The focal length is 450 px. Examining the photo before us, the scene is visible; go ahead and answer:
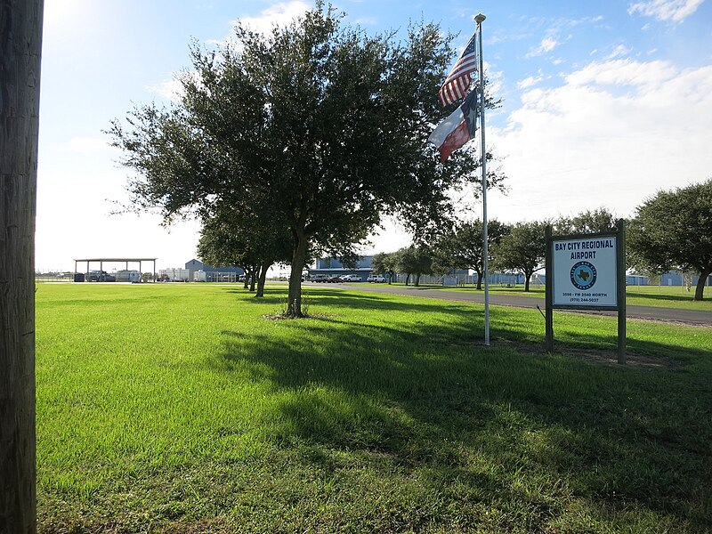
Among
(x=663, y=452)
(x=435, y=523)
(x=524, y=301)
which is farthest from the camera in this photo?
(x=524, y=301)

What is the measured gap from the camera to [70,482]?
3.11m

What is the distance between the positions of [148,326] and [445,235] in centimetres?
975

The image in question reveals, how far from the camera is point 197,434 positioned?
4.02 metres

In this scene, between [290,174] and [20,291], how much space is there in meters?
9.84

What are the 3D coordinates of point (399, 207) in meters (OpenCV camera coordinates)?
(1.39, -1.90, 14.38)

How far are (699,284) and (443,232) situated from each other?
27.8 metres

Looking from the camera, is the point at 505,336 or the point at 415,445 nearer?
the point at 415,445

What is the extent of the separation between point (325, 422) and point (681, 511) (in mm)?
2812

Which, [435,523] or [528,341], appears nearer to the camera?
[435,523]

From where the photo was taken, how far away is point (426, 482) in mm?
3188

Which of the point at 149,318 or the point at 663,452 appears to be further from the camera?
the point at 149,318

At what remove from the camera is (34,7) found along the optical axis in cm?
227

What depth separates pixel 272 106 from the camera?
1186 centimetres

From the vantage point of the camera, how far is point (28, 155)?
2.27 m

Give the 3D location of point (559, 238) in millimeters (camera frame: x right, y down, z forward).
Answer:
(4099, -583, 9031)

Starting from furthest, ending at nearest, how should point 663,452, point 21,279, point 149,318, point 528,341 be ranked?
point 149,318
point 528,341
point 663,452
point 21,279

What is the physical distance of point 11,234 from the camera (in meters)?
2.17

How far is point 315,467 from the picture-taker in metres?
3.42

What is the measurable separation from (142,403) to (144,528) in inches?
99.3

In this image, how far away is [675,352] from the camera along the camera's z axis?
883 centimetres

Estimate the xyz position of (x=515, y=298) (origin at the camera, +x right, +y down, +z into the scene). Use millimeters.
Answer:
(11432, 2261, 32062)

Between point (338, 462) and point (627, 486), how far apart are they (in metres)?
2.12
